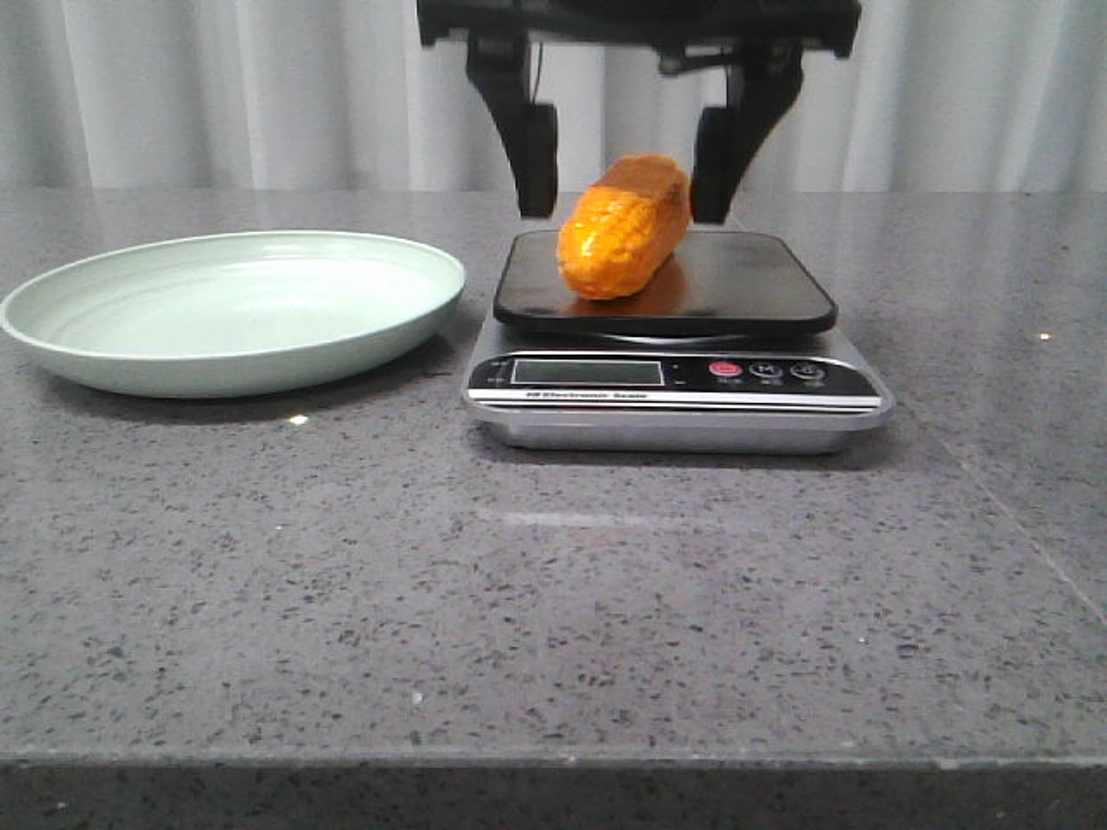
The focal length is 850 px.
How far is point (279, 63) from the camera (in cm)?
73.1
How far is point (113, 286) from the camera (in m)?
0.432
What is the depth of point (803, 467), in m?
0.288
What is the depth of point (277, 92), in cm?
73.8
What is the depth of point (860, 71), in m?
0.732
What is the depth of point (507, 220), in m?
0.854
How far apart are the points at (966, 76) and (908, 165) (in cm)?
8.9
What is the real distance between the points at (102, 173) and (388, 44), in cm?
28.1
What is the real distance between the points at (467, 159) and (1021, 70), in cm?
49.1
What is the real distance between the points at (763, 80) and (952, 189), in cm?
59.9
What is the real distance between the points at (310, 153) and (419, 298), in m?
0.401
